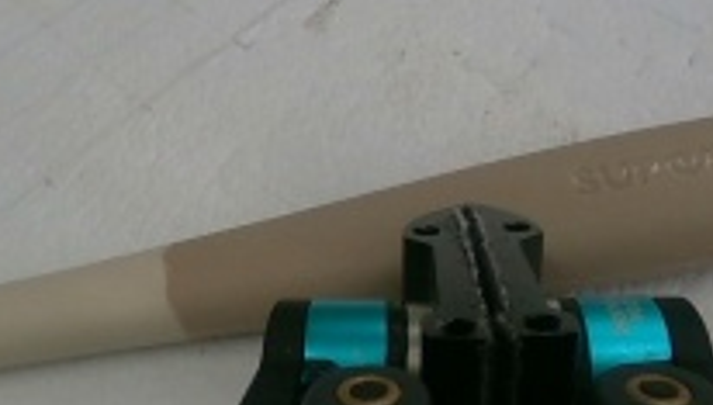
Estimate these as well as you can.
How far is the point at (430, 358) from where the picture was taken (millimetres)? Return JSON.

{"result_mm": 73}

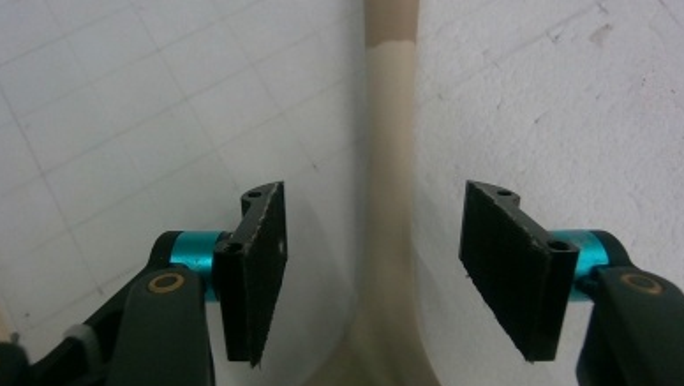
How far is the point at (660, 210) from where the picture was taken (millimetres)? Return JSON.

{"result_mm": 124}

